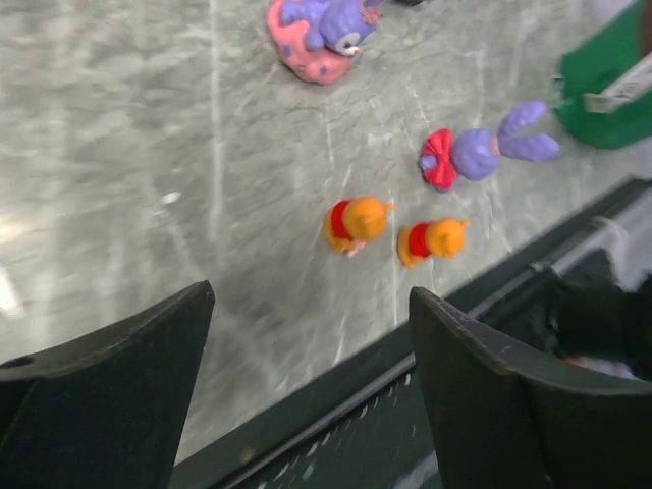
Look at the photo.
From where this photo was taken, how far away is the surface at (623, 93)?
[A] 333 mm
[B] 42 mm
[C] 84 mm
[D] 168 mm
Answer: A
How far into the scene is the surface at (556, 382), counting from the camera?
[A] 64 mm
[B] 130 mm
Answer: A
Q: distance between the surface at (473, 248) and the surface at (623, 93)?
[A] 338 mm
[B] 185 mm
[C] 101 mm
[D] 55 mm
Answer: B
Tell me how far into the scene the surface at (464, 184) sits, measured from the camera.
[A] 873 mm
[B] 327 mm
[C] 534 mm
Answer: B
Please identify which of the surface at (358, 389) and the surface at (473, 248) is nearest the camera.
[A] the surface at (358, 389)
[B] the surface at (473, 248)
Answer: A
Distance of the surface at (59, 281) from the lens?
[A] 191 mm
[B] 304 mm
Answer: A
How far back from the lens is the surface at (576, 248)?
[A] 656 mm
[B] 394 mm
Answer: B
